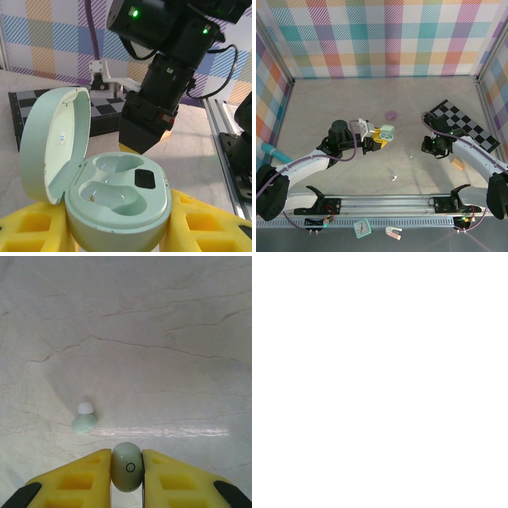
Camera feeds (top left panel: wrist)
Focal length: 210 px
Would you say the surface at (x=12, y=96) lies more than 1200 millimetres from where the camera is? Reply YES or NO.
NO
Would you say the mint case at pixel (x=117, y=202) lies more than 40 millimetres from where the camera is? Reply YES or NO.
YES
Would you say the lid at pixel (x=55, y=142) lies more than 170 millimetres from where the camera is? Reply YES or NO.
NO
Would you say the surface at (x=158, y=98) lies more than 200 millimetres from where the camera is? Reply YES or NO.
YES
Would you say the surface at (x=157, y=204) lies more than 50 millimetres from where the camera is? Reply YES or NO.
YES
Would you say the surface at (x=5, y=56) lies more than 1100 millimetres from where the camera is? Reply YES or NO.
NO
